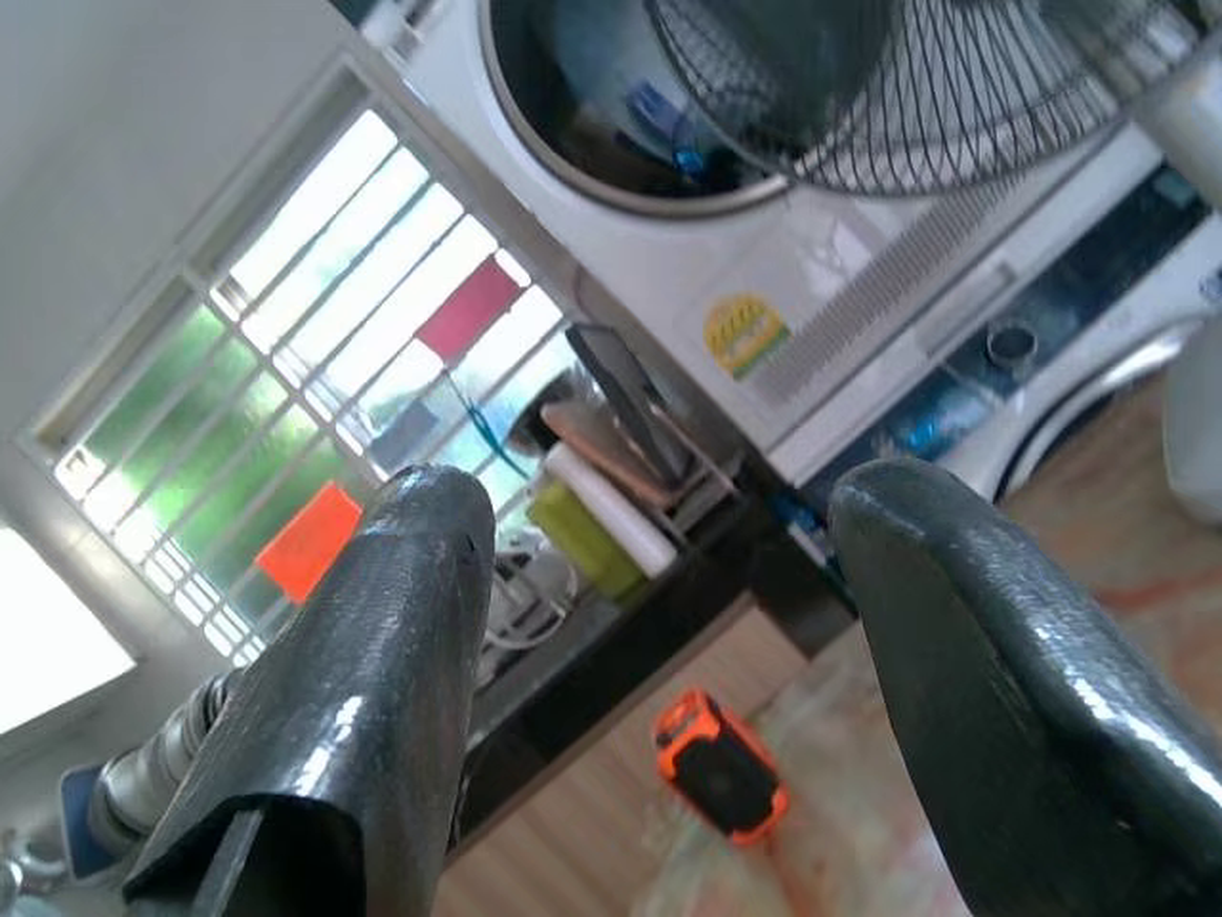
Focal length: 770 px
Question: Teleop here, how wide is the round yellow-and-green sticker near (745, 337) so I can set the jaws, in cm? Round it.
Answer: Probably around 9 cm.

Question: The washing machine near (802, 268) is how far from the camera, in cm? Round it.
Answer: 85 cm.

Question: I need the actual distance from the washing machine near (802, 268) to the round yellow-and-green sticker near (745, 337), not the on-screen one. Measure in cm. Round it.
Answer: Close to 10 cm.

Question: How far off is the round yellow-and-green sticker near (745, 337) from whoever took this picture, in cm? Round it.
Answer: The round yellow-and-green sticker near (745, 337) sits about 87 cm away.

